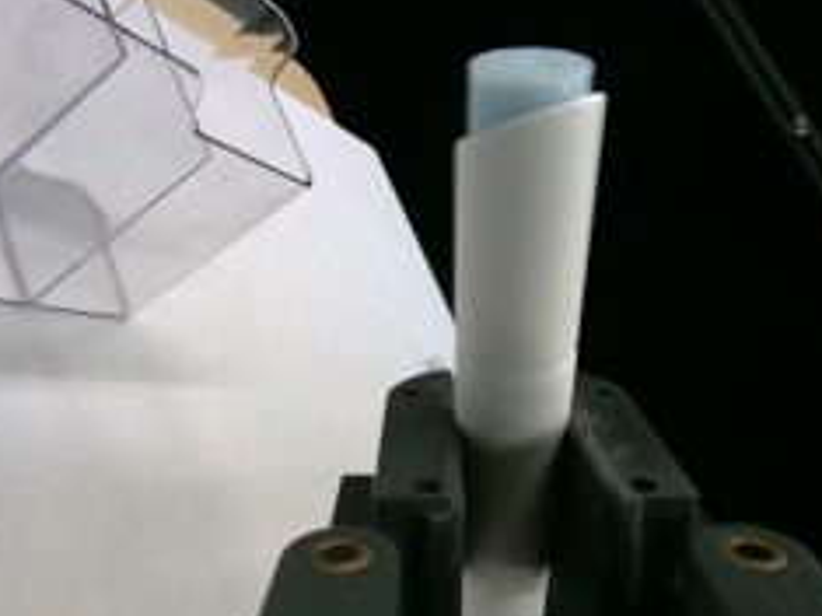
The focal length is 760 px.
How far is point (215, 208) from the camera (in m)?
0.222
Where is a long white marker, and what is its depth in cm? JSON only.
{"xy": [526, 159], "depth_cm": 7.4}
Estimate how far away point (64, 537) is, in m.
0.204
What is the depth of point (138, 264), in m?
0.234
